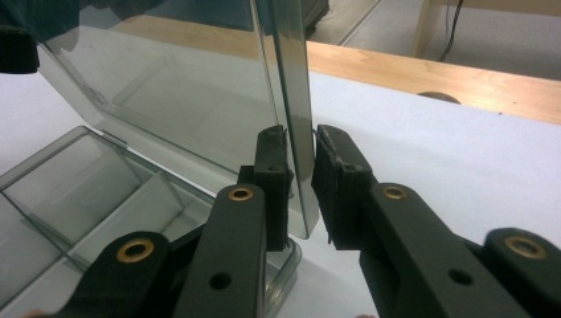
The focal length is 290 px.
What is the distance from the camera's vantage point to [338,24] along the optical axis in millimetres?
1953

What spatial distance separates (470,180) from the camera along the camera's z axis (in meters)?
0.20

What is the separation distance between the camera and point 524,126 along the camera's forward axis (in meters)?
0.23

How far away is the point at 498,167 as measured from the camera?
0.20 meters

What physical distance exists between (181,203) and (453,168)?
0.20 m

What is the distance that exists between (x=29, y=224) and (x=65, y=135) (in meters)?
0.07

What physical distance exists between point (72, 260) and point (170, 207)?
0.06 m

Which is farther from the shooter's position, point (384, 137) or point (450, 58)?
point (450, 58)

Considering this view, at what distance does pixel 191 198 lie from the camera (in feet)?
0.65

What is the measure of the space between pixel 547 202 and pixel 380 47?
5.591 ft

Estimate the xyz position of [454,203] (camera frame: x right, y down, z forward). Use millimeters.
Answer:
(116, 30, 189)

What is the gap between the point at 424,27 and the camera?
4.514 ft

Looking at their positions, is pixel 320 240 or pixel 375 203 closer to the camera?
pixel 375 203

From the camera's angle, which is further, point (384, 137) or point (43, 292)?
point (384, 137)

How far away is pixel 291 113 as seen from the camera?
0.10m

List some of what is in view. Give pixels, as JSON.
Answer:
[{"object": "lid", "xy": [179, 80]}]

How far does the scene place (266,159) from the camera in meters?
0.08

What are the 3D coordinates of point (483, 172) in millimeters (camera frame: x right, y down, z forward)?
(145, 10, 203)
